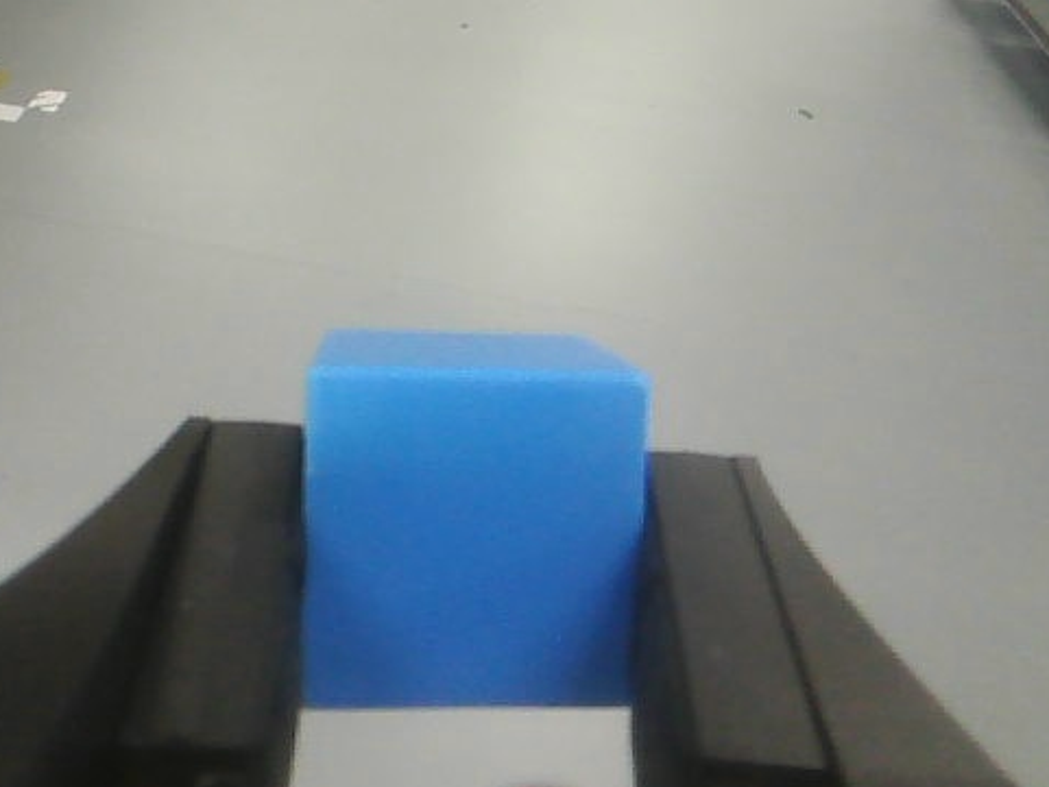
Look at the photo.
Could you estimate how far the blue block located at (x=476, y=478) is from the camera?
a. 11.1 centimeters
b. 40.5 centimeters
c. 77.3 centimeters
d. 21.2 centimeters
a.
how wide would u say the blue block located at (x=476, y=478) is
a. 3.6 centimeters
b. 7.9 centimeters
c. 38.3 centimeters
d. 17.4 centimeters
a.
